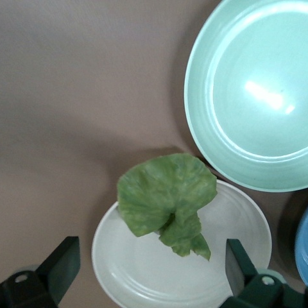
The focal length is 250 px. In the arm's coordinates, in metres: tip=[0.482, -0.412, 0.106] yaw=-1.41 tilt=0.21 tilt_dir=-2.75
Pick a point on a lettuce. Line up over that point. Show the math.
Lettuce: pixel (168, 199)
Spot straight below the gripper: (154, 201)
Gap right in the image ≈ 0.014 m
Gap up in the image ≈ 0.003 m
Image right, in the arm's axes = (cos(yaw), sin(yaw)) = (cos(-1.41), sin(-1.41)) = (0.160, -0.987)
Image up, in the arm's axes = (-sin(yaw), cos(yaw)) = (0.987, 0.160)
Move = gap right × image right + gap up × image up = 0.014 × (0.160, -0.987) + 0.003 × (0.987, 0.160) = (0.005, -0.013) m
Target = tip + move = (0.482, -0.412) + (0.005, -0.013) = (0.487, -0.425) m
Distance to move = √(0.005² + (-0.013)²) = 0.014 m
Lined up before the move (within 0.02 m)? 0.014 < 0.02, so yes
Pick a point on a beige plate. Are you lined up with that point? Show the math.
Beige plate: pixel (237, 225)
Spot straight below the gripper: (154, 201)
Gap right in the image ≈ 0.092 m
Gap up in the image ≈ -0.048 m
Image right, in the arm's axes = (cos(yaw), sin(yaw)) = (cos(-1.41), sin(-1.41)) = (0.160, -0.987)
Image up, in the arm's axes = (-sin(yaw), cos(yaw)) = (0.987, 0.160)
Move = gap right × image right + gap up × image up = 0.092 × (0.160, -0.987) + (-0.048) × (0.987, 0.160) = (-0.033, -0.098) m
Target = tip + move = (0.482, -0.412) + (-0.033, -0.098) = (0.449, -0.510) m
Distance to move = √((-0.033)² + (-0.098)²) = 0.103 m
Lined up (within 0.02 m)? 0.103 ≥ 0.02, so no
